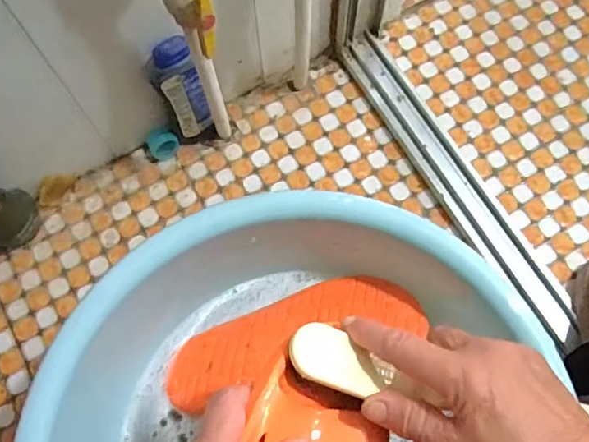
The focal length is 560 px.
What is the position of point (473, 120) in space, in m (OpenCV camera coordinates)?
(0.271, -0.153, 0.841)

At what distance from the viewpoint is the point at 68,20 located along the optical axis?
1.872 feet

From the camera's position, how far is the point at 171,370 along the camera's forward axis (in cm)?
57.4

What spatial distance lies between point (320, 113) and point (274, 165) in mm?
110

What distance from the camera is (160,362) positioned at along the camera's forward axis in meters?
0.58

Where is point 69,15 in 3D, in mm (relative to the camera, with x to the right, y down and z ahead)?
(-226, -207, 567)

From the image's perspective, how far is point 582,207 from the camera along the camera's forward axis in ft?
2.59

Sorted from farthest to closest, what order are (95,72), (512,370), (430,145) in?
1. (430,145)
2. (95,72)
3. (512,370)

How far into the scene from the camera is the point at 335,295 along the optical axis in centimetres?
56.2

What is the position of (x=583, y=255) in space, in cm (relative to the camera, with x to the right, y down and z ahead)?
(40.1, 4.8, 76.7)

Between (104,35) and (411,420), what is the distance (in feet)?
1.68

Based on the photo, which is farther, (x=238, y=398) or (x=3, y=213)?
(x=3, y=213)

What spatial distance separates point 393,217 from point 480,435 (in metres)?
0.24

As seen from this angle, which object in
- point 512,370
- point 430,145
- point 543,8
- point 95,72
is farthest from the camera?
point 543,8

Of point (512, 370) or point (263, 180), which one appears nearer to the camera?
point (512, 370)

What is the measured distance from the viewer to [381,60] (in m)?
0.85

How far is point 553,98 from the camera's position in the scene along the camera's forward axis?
850mm

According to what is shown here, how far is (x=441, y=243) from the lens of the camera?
487 mm

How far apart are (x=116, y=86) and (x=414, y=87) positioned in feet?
1.41

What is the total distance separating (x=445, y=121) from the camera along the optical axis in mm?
837

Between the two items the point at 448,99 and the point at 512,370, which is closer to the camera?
the point at 512,370

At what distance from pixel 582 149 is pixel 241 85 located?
51.3 cm

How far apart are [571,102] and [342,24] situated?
0.37 m
